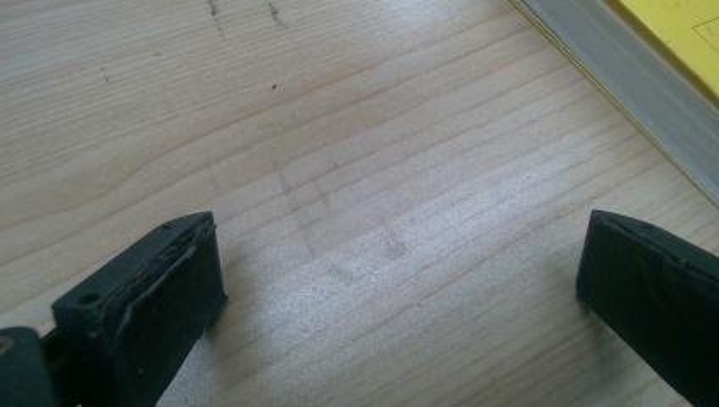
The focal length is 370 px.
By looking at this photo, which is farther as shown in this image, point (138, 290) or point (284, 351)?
point (284, 351)

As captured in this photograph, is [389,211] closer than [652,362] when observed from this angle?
No

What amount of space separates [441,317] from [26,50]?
17.2cm

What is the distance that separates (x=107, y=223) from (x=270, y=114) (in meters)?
0.059

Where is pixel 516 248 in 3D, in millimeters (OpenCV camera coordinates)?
(44, 13, 104)

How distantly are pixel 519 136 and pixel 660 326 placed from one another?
67mm

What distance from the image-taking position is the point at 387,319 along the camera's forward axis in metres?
0.096

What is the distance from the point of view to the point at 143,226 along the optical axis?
0.107 meters

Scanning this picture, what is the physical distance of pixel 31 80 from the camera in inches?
5.07

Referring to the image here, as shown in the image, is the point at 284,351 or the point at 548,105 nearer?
the point at 284,351

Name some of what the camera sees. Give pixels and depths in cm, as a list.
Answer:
- yellow book (677, 26): 10.5 cm

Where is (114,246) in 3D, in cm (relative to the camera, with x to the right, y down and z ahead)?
(-7.0, 1.2, 10.5)

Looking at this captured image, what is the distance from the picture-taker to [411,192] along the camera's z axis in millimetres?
110

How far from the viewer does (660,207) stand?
4.25 inches

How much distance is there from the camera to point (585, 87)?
4.96 inches

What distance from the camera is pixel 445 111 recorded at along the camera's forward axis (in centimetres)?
12.2

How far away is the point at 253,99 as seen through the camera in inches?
4.91

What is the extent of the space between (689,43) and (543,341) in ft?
0.305
